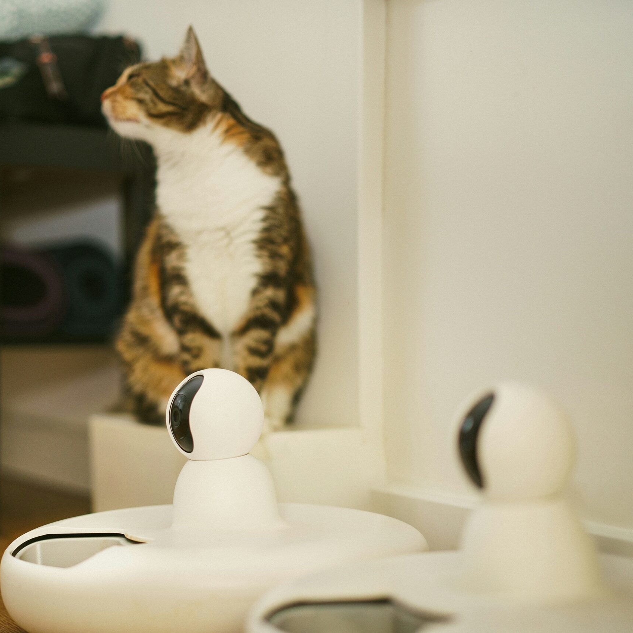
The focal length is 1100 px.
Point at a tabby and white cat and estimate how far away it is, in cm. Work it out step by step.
Location: (213, 245)
Edge pixels: (188, 31), (264, 430)
Apparent span = √((264 − 188)² + (430 − 31)²) = 406 px
Real span ≈ 40.3 cm
Distance = focal length × real span ÷ apparent span = 1100 × 40.3 ÷ 406 = 109.2 cm
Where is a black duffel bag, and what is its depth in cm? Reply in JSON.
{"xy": [46, 79], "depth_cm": 133.9}
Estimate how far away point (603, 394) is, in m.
0.912
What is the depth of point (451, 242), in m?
1.024
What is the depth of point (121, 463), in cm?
120.9
